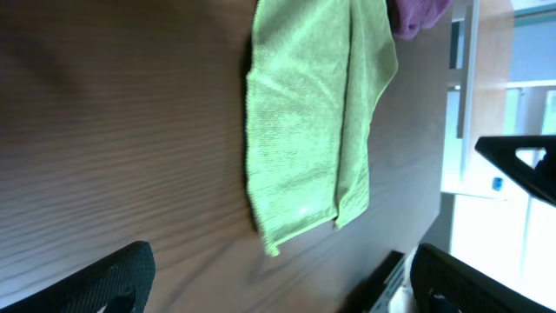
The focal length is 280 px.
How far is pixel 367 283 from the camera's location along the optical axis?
481 mm

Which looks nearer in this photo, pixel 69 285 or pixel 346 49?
pixel 69 285

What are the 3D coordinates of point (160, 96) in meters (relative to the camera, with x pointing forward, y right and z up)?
(0.178, -0.076, 0.038)

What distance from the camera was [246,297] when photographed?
0.850ft

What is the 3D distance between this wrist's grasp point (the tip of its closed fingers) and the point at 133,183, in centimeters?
11.7

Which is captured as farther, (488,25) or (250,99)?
(488,25)

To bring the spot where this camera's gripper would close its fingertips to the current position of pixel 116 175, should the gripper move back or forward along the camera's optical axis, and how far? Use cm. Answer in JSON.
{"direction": "forward", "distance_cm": 6.8}

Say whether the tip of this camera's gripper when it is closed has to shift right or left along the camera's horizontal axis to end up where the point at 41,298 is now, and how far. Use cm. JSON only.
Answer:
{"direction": "left", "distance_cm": 4.8}

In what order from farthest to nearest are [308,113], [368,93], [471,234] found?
1. [471,234]
2. [368,93]
3. [308,113]

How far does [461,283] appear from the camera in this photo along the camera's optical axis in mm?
70

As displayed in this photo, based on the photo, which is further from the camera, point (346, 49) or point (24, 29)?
point (346, 49)

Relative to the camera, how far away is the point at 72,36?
5.52 inches

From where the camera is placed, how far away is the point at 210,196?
0.216m

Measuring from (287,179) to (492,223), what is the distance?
3.684 metres

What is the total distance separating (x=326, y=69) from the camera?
0.311 m

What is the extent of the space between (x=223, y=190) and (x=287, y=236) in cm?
9.3

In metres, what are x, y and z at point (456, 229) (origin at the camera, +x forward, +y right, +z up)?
(3.262, 2.061, -0.853)

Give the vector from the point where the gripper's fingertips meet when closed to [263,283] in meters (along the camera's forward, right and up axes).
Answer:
(0.180, -0.015, -0.090)

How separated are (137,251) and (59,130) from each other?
0.096 m

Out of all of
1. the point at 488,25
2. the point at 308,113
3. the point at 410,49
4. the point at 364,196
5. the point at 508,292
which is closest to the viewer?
the point at 508,292

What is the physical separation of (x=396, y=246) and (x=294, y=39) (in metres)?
0.491

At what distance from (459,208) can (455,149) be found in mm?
2679

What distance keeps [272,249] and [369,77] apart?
0.854ft

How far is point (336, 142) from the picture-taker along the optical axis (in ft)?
1.130

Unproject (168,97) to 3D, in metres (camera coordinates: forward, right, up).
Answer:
(0.182, -0.072, 0.038)

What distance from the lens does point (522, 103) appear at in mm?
2807

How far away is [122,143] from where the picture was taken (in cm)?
16.4
